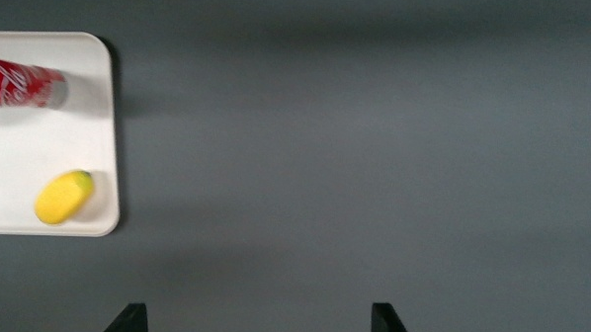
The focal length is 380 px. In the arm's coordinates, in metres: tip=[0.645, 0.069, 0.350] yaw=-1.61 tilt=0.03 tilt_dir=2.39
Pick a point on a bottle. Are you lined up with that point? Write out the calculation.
Bottle: pixel (7, 83)
Where the gripper would land: (277, 179)
Offset right in the picture ≈ -0.276 m
Offset up in the picture ≈ 0.123 m
Picture right, in the arm's axes = (cos(yaw), sin(yaw)) = (cos(-1.61), sin(-1.61)) = (-0.039, -0.999)
Picture up, in the arm's axes = (-sin(yaw), cos(yaw)) = (0.999, -0.039)
Move = offset right × picture right + offset up × picture up = -0.276 × (-0.039, -0.999) + 0.123 × (0.999, -0.039) = (0.134, 0.271) m
Target = tip + move = (0.645, 0.069) + (0.134, 0.271) = (0.779, 0.340) m
Distance to move = √(0.134² + 0.271²) = 0.302 m
Lined up (within 0.02 m)? 0.302 ≥ 0.02, so no
